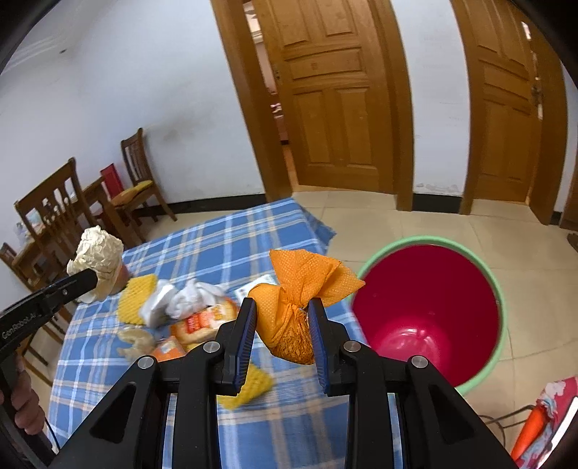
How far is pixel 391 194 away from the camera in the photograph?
142.3cm

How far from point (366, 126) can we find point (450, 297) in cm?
126.8

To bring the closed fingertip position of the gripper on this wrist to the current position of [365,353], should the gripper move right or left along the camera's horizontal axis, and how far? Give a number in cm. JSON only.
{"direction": "right", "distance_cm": 2.8}

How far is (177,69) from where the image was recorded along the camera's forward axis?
3.373 ft

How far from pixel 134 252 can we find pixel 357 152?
1426 mm

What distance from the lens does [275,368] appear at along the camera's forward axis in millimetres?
206

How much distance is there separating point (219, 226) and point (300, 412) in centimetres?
38.1

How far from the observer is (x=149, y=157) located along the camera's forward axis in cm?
160.3

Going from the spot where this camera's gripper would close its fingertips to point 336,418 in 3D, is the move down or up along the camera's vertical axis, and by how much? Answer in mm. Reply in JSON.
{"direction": "down", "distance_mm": 116}

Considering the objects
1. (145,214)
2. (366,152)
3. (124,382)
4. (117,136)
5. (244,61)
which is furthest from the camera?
(145,214)

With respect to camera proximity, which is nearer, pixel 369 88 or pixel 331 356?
pixel 331 356

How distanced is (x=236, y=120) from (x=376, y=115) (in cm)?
88.1

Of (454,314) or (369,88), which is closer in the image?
(454,314)

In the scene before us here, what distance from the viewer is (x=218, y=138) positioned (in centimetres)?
135.8

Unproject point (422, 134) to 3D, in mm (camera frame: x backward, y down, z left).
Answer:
(-919, -603, -744)

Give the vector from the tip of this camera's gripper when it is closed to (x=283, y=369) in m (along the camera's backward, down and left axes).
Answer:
(-0.075, 0.088, 0.001)

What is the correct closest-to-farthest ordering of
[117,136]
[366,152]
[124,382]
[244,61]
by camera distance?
[124,382] < [244,61] < [366,152] < [117,136]

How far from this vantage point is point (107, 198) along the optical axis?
107.3cm

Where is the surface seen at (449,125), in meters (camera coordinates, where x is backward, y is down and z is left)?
(-0.815, -0.651, -0.884)

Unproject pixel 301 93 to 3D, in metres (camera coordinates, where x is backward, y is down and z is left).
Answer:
(-1.275, -1.061, -0.119)

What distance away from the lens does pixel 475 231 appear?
961 mm

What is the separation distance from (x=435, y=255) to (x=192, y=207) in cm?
194.2

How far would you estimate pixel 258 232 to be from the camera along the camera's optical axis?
0.407 m

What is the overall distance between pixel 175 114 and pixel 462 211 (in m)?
2.088

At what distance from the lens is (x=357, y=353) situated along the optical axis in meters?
0.070

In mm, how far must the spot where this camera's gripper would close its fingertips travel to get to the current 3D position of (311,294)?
23
